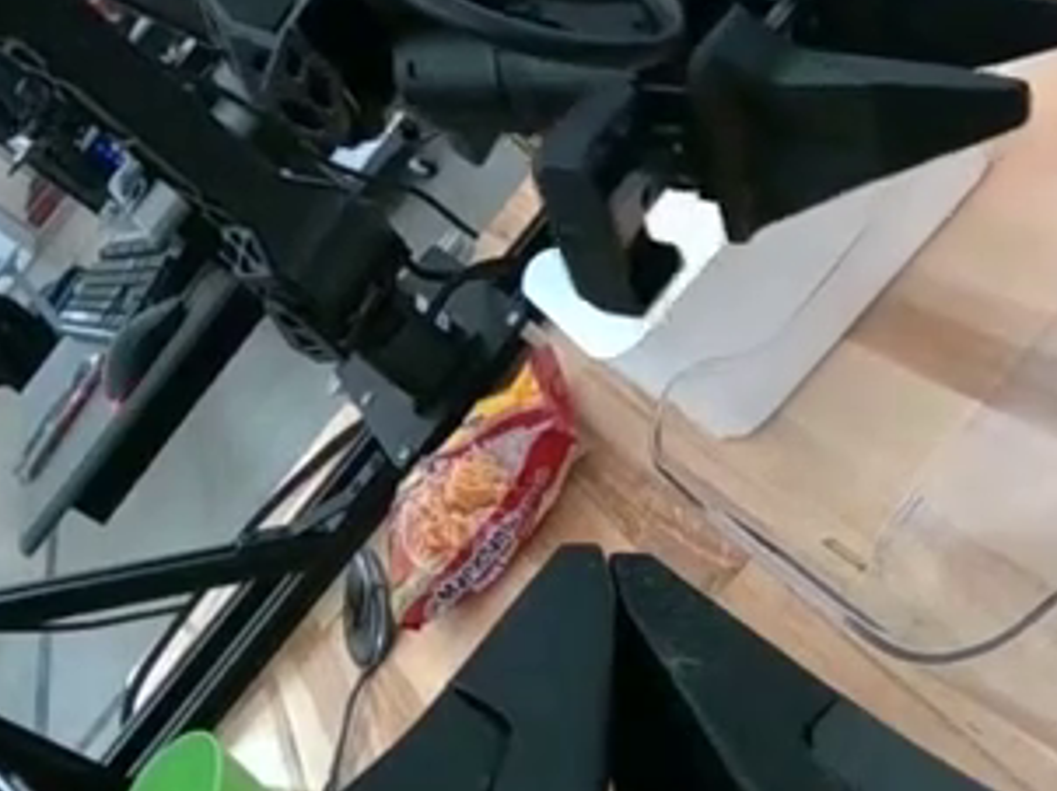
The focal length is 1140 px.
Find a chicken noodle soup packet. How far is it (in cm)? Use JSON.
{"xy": [477, 498], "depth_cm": 58.0}
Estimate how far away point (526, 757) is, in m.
0.065
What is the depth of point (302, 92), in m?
0.409
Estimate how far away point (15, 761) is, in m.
0.712
